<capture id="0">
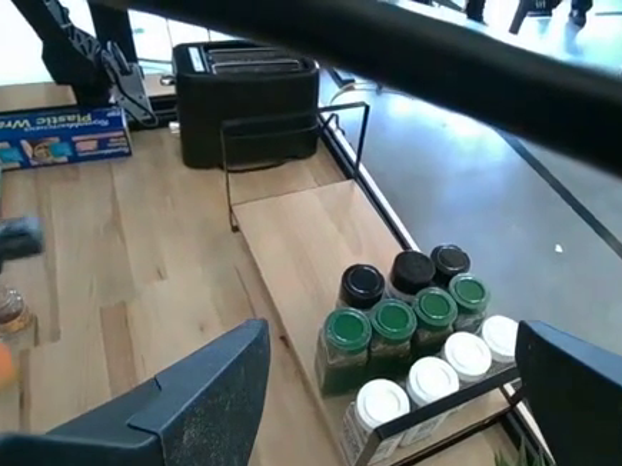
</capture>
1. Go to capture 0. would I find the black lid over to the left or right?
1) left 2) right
2
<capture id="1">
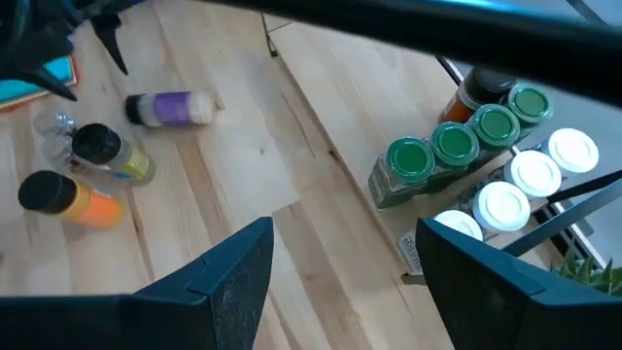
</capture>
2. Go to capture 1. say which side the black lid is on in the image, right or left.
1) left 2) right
1
